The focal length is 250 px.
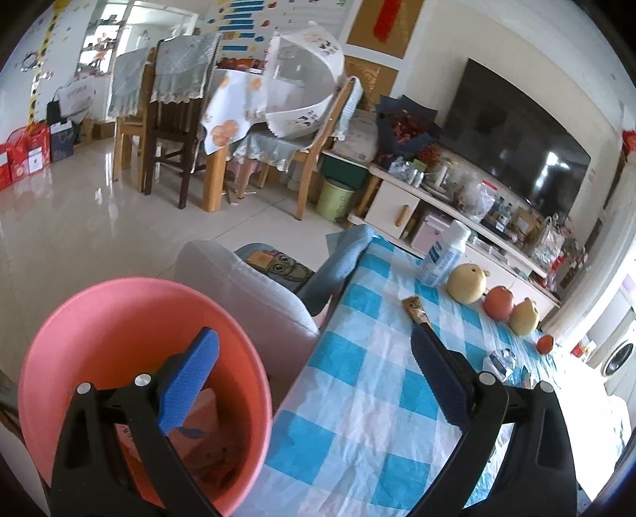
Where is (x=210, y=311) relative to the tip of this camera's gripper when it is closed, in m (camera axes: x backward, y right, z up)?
(-0.060, -0.088, -0.009)

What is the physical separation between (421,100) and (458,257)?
55.53 inches

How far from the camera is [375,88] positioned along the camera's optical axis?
130.6cm

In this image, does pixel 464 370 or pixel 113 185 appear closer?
pixel 464 370

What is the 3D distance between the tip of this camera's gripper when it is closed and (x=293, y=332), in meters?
0.153

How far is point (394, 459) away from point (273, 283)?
0.240m

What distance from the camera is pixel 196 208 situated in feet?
4.102

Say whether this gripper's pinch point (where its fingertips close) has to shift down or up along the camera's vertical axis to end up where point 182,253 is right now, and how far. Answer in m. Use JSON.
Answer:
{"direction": "up", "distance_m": 0.044}

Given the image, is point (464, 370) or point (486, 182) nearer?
point (464, 370)

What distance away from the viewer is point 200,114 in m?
0.887

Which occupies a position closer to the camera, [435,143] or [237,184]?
[435,143]

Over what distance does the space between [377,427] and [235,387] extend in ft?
0.467

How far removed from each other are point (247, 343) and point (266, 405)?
0.167 feet

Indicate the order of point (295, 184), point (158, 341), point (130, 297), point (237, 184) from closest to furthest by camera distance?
point (130, 297)
point (158, 341)
point (237, 184)
point (295, 184)

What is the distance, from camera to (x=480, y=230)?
1.221 metres

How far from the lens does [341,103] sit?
3.508ft

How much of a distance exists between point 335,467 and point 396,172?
1366 millimetres

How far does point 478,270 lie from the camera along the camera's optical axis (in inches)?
15.89

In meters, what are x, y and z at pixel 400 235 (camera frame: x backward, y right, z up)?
(-1.420, 0.531, 0.149)

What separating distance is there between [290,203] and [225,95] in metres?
0.881

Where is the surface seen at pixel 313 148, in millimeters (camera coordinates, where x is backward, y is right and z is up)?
(-1230, -2, 607)

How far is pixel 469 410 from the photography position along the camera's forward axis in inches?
2.12

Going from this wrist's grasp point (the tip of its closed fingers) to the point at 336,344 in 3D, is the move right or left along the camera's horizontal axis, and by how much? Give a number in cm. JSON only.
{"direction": "right", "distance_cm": 2.6}

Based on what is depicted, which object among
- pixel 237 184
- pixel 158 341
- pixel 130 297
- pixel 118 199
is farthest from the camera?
pixel 237 184

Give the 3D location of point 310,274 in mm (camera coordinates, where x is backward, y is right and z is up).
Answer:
(-664, -10, -41)

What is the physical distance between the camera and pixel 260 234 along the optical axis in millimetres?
1232

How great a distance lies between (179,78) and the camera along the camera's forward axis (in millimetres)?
747
